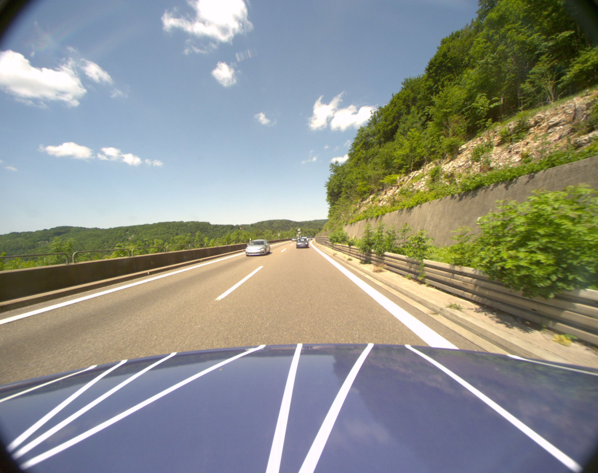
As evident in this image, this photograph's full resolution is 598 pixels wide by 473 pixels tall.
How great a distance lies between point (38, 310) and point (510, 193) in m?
12.6

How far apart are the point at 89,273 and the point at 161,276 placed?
103 inches

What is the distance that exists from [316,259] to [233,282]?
7809mm

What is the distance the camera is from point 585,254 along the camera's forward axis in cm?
232

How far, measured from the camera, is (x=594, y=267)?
2.39 m

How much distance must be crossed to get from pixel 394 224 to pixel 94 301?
43.1 feet

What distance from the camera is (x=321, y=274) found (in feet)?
30.1

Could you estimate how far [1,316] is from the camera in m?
4.83

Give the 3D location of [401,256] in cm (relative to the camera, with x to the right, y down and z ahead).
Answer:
(401, 69, 832)

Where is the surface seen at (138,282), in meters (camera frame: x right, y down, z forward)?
(-6.73, 1.81, 8.72)

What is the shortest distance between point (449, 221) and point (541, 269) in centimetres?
561

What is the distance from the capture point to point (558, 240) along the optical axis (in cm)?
259

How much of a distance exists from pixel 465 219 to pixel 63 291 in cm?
1304

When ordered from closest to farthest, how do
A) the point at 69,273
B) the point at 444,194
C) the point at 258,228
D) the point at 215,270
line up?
1. the point at 69,273
2. the point at 444,194
3. the point at 215,270
4. the point at 258,228

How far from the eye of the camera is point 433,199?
9.65 metres

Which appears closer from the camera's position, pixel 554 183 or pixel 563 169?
pixel 554 183

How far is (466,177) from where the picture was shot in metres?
11.0

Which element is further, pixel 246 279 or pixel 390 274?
pixel 246 279

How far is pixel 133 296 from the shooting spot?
6615 mm

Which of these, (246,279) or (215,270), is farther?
(215,270)

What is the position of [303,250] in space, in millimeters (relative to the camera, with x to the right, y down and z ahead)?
(410, 1362, 25757)

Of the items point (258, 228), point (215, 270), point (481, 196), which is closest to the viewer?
point (481, 196)

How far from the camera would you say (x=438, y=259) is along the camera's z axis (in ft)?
20.4
